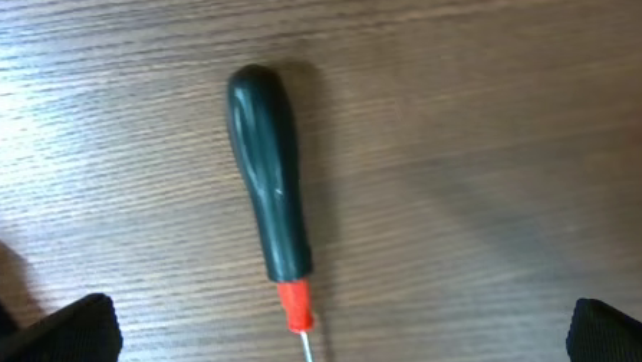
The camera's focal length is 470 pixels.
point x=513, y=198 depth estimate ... 17.3cm.
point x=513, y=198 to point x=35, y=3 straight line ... 19.0cm.
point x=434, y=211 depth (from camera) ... 17.7cm.
